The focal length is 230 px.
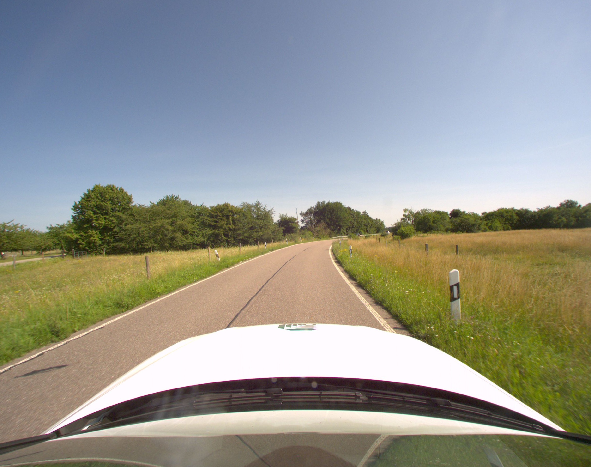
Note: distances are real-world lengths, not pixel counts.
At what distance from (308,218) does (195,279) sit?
2767 inches

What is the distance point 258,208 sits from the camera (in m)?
55.4

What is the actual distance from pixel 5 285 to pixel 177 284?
14110 millimetres

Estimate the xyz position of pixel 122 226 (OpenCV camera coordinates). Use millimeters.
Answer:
(-28783, -1080, 38511)

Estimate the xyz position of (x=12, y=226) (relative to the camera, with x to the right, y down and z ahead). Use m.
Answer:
(-46.87, -1.12, 38.17)

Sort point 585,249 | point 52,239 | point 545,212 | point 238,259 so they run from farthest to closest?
1. point 545,212
2. point 52,239
3. point 585,249
4. point 238,259

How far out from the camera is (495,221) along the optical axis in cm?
7902

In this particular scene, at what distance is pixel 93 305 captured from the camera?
17.1 feet

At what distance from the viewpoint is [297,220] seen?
61163 millimetres

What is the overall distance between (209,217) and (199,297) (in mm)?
46697

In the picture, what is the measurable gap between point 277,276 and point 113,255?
1667 inches

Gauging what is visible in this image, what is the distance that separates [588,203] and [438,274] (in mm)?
117430

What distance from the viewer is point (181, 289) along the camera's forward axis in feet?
25.0

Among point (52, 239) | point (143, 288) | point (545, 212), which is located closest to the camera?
point (143, 288)

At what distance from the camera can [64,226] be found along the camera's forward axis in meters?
57.3

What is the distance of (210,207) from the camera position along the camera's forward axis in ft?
171

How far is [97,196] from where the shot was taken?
38487 millimetres

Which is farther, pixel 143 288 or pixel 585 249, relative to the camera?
pixel 585 249

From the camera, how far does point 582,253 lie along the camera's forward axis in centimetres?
1628

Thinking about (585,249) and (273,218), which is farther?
(273,218)

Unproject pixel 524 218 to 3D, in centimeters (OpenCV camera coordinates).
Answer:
(7732, -494, 7921)

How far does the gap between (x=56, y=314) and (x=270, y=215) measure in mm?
49123

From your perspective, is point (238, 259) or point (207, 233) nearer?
point (238, 259)
